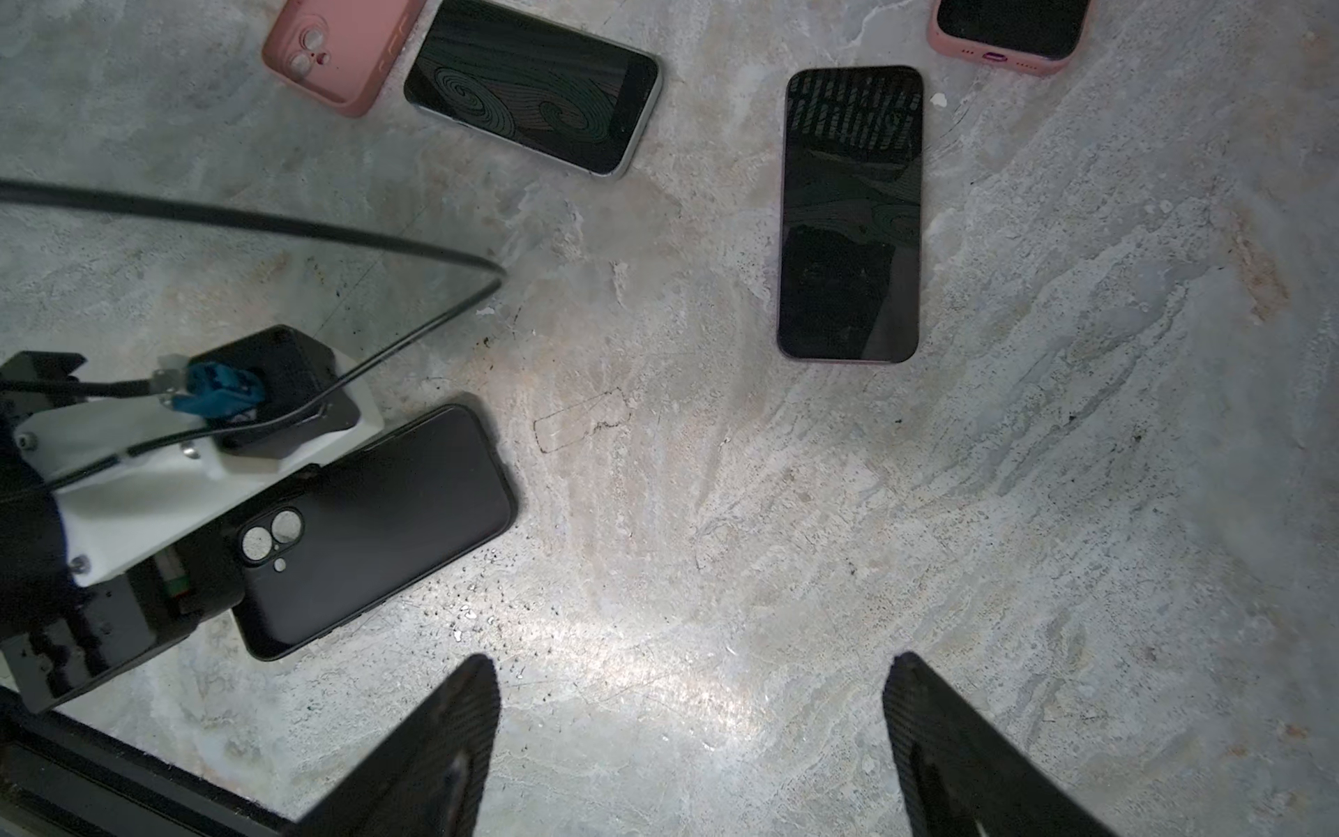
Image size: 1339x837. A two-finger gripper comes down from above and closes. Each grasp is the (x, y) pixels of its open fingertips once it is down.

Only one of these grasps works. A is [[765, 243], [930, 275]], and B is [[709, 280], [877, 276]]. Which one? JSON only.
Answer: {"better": "A", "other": "finger_hits_object"}

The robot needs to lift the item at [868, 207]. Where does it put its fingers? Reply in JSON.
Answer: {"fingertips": [[761, 218], [935, 219]]}

